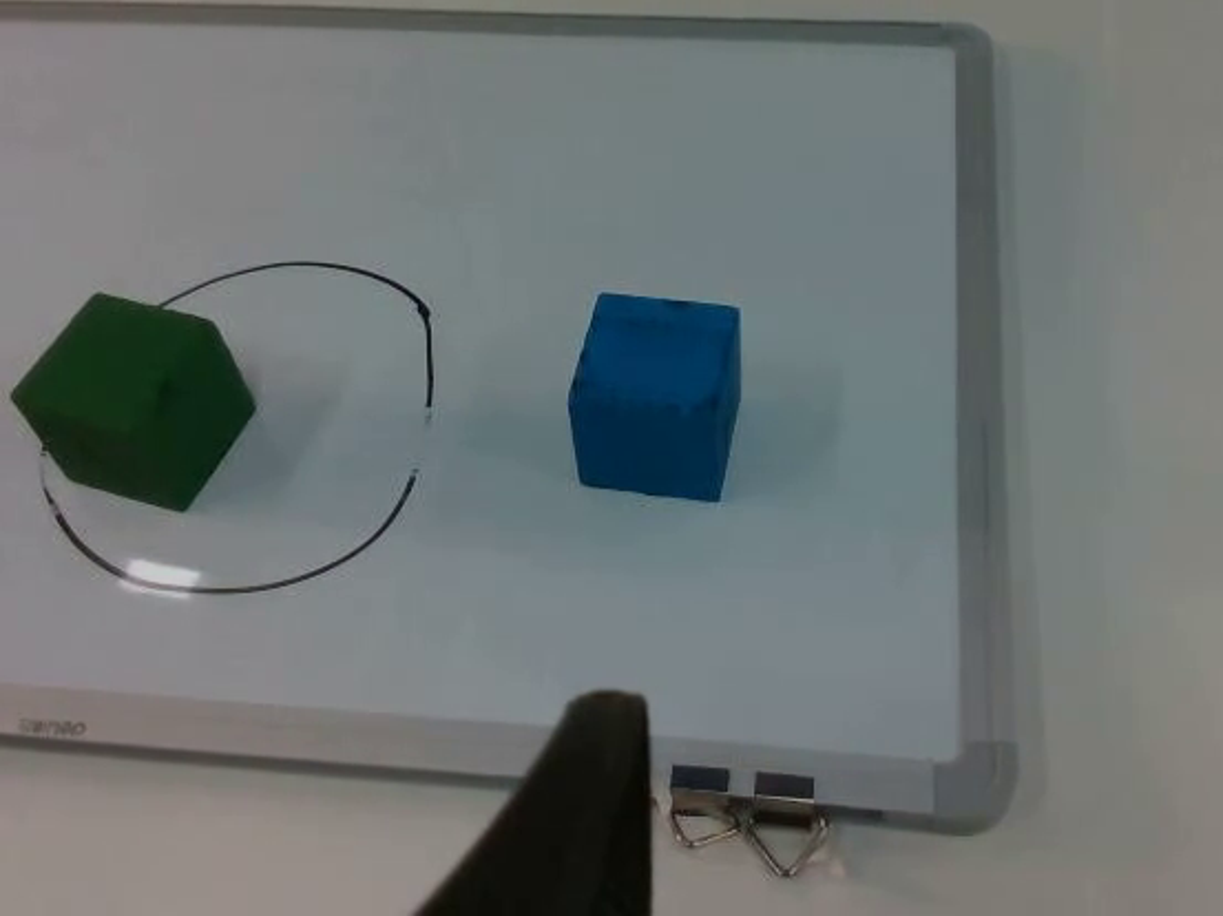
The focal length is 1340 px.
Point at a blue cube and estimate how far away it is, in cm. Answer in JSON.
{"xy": [655, 390], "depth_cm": 42.9}
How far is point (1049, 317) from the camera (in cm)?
52.1
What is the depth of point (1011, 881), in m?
0.381
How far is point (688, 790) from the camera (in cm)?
39.2
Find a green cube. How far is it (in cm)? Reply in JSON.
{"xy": [136, 401], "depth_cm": 44.0}
